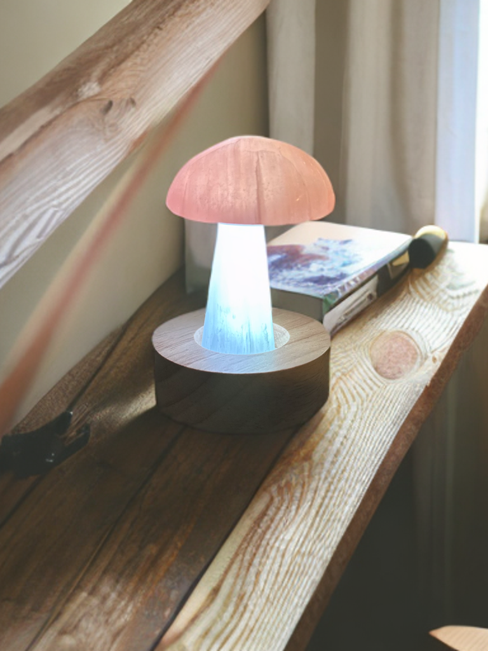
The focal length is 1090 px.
1. distance the selenite mushroom seen at column 242, row 219 and the mushroom lamp seen at column 239, row 313
(in centimeters)
7.1 cm
2. distance the pink mushroom cap seen at column 251, row 185 and the round wooden lamp base seen at column 242, row 377
(in centimeters)
11.0 cm
3. distance the spot at pixel column 239, row 65 and the spot at pixel column 306, row 173
(in centimeters)
31.2 cm
4. distance the spot at pixel column 388, row 67 and the spot at pixel column 312, row 342
(in centimeters)
32.1 cm
5. What's the distance from my viewpoint to the round wooden lamp base, in centimeters?
62.4 cm
6. Give the depth of the pink mushroom cap relative to the camera. (in centimeters)
59.6 cm
